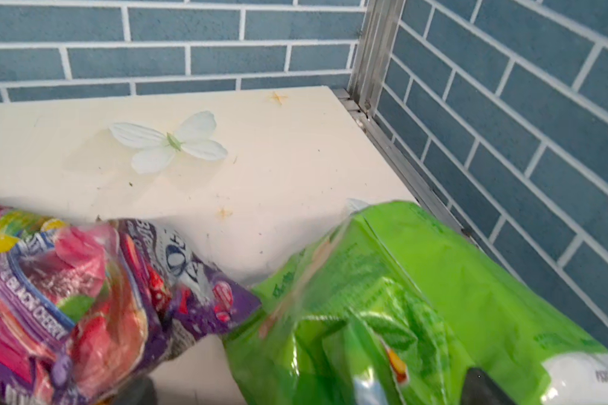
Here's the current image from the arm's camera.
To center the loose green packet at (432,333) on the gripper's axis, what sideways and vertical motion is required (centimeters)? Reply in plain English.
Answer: To center the loose green packet at (432,333) on the tool axis, the gripper moves 4.9 cm right and 3.2 cm down.
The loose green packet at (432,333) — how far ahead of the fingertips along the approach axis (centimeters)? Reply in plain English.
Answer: The remaining forward travel before the fingers are even with the loose green packet at (432,333) is 4.4 cm.
